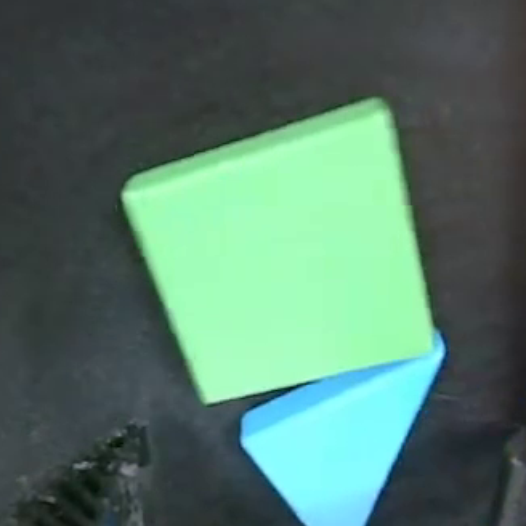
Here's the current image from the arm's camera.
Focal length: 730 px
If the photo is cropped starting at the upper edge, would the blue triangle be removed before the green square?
no

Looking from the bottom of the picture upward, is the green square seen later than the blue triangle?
yes

